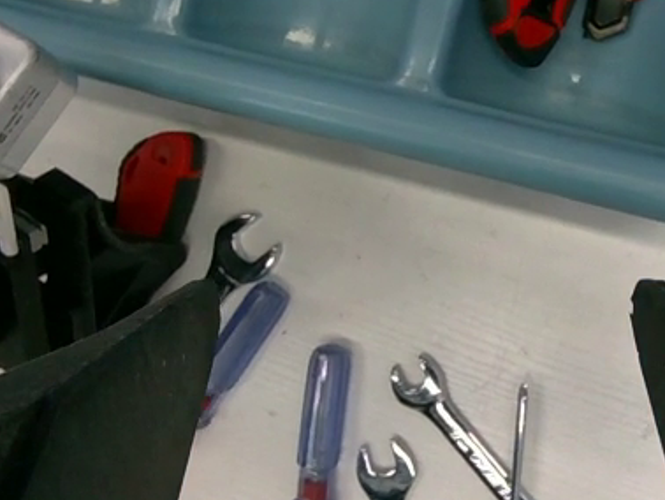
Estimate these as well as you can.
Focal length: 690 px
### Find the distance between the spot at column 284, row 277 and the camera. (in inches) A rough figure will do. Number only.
14

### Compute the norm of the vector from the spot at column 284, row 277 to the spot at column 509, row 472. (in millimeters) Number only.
144

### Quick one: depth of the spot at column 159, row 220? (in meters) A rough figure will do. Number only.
0.36

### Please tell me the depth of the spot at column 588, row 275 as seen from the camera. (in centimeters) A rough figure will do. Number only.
31

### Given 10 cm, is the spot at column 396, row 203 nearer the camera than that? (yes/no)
no

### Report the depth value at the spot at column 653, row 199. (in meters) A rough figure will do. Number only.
0.21

